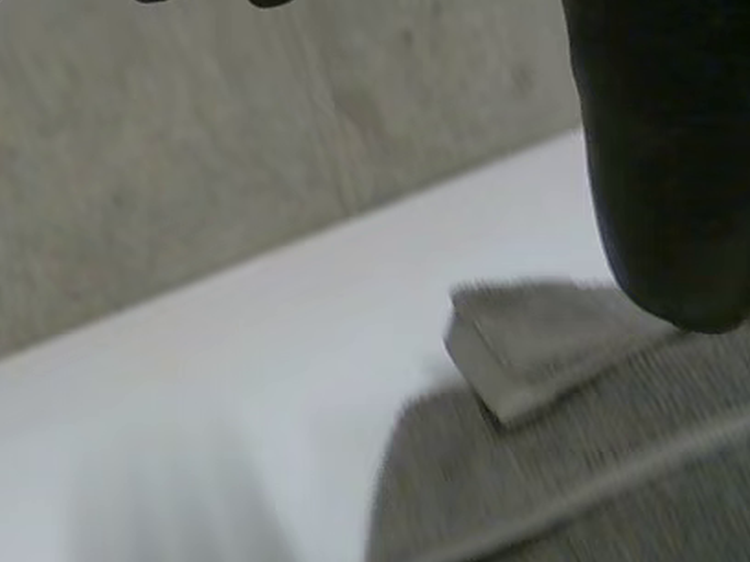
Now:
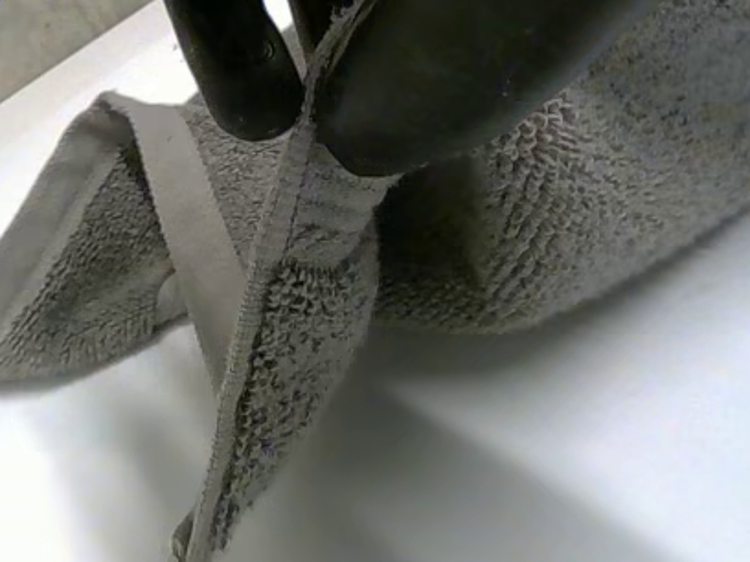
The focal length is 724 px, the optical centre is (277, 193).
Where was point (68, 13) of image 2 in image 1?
[325, 192]
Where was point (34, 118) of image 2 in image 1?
[265, 314]
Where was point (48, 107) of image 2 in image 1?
[283, 305]
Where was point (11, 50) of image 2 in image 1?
[258, 217]
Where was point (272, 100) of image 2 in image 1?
moved
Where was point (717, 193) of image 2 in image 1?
out of view
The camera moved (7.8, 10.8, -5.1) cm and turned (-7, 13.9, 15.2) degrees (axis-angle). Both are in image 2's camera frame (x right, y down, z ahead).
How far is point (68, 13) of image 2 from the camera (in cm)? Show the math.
Match in image 1: (325, 192)
Lens distortion: small
Without the rotation = (325, 192) rotated by (7, -13.9, -15.2) degrees = (136, 114)
Shift in y = 114 - 13 = 101 px
Pixels from centre = 114 - 193 = -79 px
Depth = (focal length * move down - pixels from centre * move ahead) / shift = (724 * 10.8 - (-79) * (-5.1)) / 101 = (7819.2 - 402.9) / 101 = 7416.3 / 101 = 73.4 cm
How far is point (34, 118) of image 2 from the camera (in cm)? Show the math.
Match in image 1: (265, 314)
Lens distortion: small
Without the rotation = (265, 314) rotated by (7, -13.9, -15.2) degrees = (110, 250)
Shift in y = 250 - 118 = 132 px
Pixels from centre = 250 - 193 = 57 px
Depth = (focal length * move down - pixels from centre * move ahead) / shift = (724 * 10.8 - 57 * (-5.1)) / 132 = (7819.2 - (-290.7)) / 132 = 8109.9 / 132 = 61.4 cm
